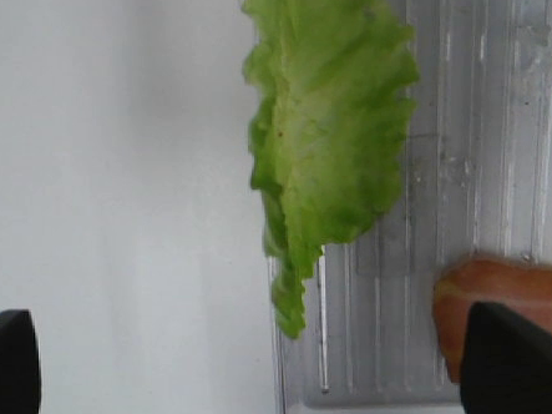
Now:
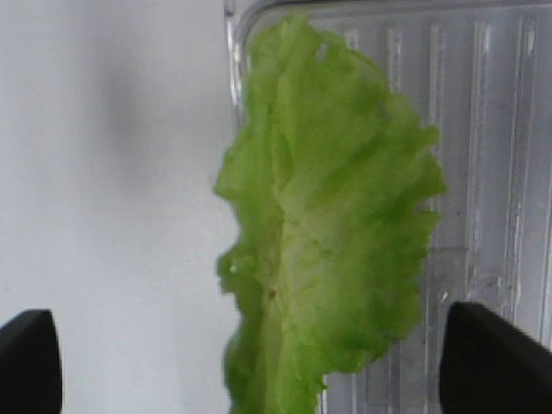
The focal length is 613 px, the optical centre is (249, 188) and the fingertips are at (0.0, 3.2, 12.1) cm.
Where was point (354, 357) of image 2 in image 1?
[346, 229]
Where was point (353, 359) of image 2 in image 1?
[345, 232]
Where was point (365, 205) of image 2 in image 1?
[354, 92]
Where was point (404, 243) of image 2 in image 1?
[386, 127]
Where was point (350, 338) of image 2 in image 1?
[342, 212]
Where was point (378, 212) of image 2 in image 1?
[364, 99]
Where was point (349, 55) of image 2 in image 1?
out of view
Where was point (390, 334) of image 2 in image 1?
[376, 209]
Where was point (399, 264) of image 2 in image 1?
[382, 146]
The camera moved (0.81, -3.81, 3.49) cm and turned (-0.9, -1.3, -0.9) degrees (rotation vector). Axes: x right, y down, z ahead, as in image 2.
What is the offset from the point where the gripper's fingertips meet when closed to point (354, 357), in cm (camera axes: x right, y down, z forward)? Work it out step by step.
In image 1: (346, 229)
Lens distortion: small
Corrected for the turn = (346, 229) rotated by (0.9, 1.3, 0.9) degrees = (360, 221)
Shift in y = 221 - 357 = -136 px
Pixels from centre = 221 - 188 = 33 px
Depth = (focal length * move down - pixels from centre * move ahead) / shift = (613 * (-3.81) - 33 * 3.49) / (-136) = (-2335.53 - 115.17) / (-136) = -2450.7 / (-136) = 18.0 cm
Right of the camera = (x - centre x) * depth / focal length = (354 - 249) * 18.0 / 613 = 3.1 cm
Down from the camera = (y - centre y) * depth / focal length = (357 - 188) * 18.0 / 613 = 5.0 cm
Offset = (right, down, depth) - fingertips = (3.1, 5.0, 18.0) - (0.0, 3.2, 12.1) = (3.1, 1.8, 5.9) cm
Would closing now pinch that exact spot? no
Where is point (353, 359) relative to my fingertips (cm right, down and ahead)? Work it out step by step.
In image 1: (345, 232)
Lens distortion: small
Corrected for the turn = (345, 232) rotated by (0.9, 1.3, 0.9) degrees = (359, 224)
Shift in y = 224 - 359 = -135 px
Pixels from centre = 224 - 188 = 36 px
Depth = (focal length * move down - pixels from centre * move ahead) / shift = (613 * (-3.81) - 36 * 3.49) / (-135) = (-2335.53 - 125.64) / (-135) = -2461.17 / (-135) = 18.2 cm
Right of the camera = (x - centre x) * depth / focal length = (353 - 249) * 18.2 / 613 = 3.1 cm
Down from the camera = (y - centre y) * depth / focal length = (359 - 188) * 18.2 / 613 = 5.1 cm
Offset = (right, down, depth) - fingertips = (3.1, 5.1, 18.2) - (0.0, 3.2, 12.1) = (3.1, 1.9, 6.1) cm
Would closing now pinch that exact spot? no
